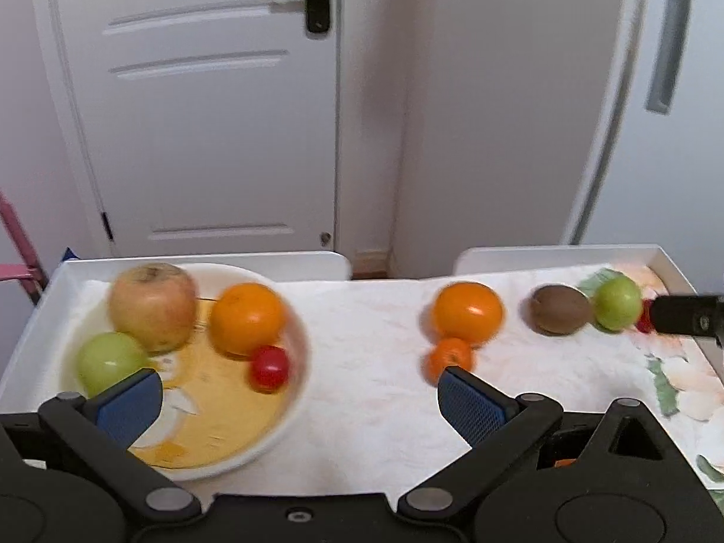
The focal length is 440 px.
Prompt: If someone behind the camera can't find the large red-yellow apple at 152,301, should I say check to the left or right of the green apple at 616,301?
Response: left

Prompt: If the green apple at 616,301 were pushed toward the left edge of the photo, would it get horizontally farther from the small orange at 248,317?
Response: no

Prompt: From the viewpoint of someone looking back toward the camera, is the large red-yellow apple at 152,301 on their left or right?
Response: right

